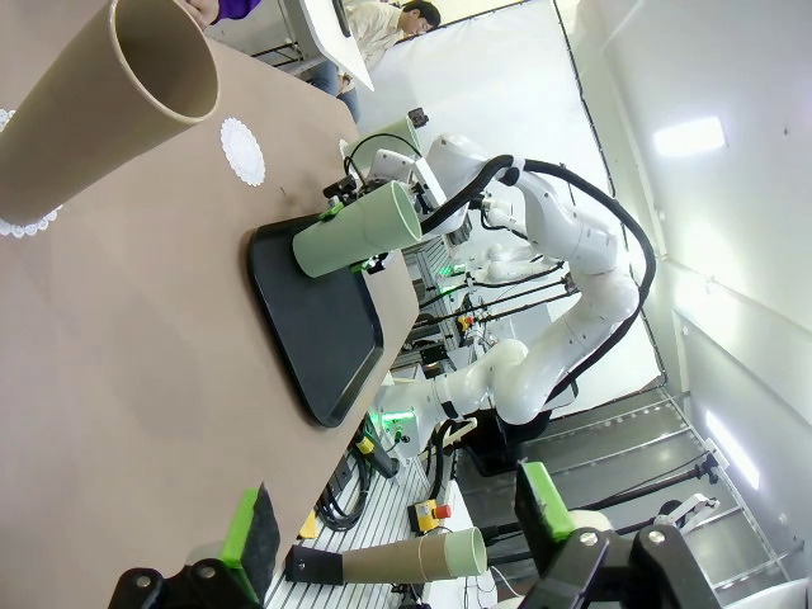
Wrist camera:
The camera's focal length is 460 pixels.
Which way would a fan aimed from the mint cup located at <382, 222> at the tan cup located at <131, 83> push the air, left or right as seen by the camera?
left
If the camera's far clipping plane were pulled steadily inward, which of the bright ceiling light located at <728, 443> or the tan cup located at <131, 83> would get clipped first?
the bright ceiling light
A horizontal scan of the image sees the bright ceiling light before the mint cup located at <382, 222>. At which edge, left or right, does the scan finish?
left
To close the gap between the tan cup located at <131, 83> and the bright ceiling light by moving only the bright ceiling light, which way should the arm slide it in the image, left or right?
left
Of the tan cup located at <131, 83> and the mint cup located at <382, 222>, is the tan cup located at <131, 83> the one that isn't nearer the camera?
no
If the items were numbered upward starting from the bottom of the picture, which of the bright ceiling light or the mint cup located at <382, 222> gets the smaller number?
the bright ceiling light
